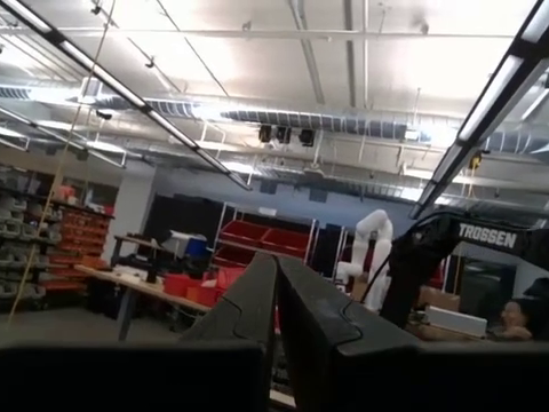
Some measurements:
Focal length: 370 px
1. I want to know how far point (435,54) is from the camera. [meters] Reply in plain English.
Point (435,54) sits about 2.88 m away.
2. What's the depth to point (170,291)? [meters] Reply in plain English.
2.38 m from the camera.
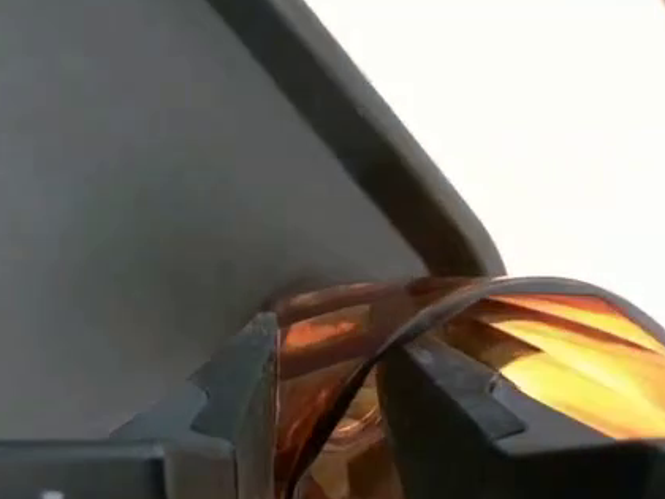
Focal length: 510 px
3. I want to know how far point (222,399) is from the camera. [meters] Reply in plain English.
Point (222,399) sits about 0.07 m away.
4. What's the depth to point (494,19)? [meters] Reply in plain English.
0.23 m from the camera.
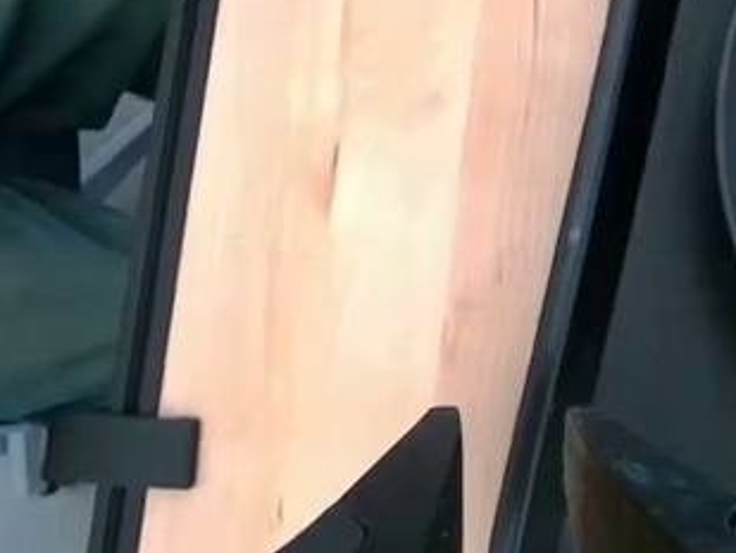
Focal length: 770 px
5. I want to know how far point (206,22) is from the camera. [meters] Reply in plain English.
Point (206,22) sits about 0.31 m away.
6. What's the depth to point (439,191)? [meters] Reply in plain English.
0.28 m from the camera.
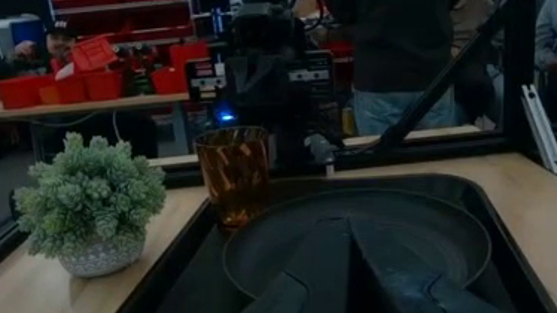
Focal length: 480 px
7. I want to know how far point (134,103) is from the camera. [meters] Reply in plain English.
Point (134,103) sits about 2.08 m away.
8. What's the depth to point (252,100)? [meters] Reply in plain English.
0.57 m from the camera.
